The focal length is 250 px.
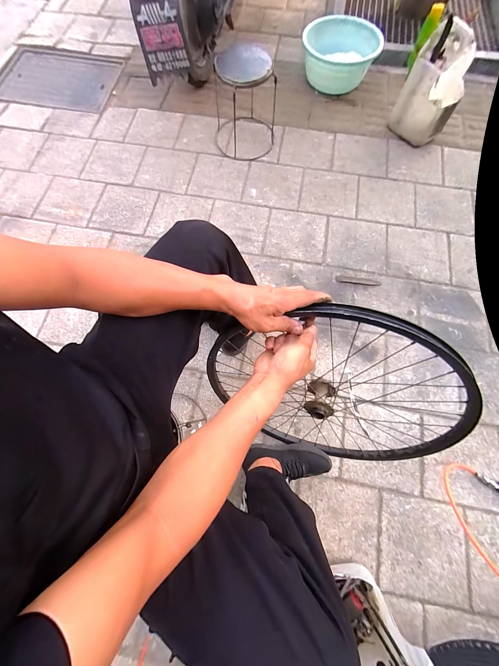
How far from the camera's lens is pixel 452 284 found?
935mm

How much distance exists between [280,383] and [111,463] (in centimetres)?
23.4

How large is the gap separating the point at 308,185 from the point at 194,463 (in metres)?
1.16

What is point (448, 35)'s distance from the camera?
85.9 cm

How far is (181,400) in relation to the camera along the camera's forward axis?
32.71 inches

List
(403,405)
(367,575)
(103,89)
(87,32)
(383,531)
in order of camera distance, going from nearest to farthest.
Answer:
1. (367,575)
2. (383,531)
3. (403,405)
4. (103,89)
5. (87,32)

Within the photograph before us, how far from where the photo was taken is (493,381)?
0.83 meters

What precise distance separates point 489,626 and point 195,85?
86.74 inches

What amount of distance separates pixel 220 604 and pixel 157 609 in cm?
8.9

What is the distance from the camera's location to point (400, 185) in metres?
1.07

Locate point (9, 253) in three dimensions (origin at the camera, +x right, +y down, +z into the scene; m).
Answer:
(-0.256, -0.085, 0.263)

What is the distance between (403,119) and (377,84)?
38.3cm

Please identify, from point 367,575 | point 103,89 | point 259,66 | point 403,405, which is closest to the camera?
point 367,575

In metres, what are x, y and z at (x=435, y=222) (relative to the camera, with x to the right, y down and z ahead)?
(0.767, -0.455, 1.012)

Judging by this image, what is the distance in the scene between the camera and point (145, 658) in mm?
636

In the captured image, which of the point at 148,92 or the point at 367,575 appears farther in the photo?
the point at 148,92

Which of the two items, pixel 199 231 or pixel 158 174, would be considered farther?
pixel 158 174

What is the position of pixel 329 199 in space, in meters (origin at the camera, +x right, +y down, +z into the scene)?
(0.338, -0.565, 1.045)

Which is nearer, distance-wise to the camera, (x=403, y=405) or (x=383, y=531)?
(x=383, y=531)

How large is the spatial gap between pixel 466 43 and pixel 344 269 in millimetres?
884

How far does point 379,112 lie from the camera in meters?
1.17

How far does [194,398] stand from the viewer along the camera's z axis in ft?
2.74

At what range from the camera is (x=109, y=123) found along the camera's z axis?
3.886 feet
